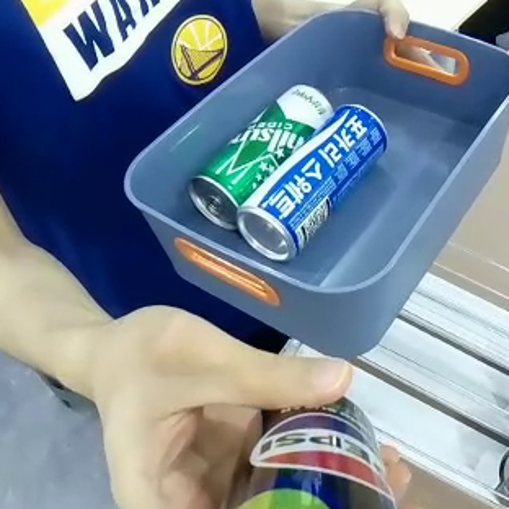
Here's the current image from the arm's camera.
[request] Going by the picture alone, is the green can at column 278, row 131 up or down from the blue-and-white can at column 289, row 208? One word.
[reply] up
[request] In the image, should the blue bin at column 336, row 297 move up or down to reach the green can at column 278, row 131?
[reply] up
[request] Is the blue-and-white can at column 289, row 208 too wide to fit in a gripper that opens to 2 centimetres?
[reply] yep
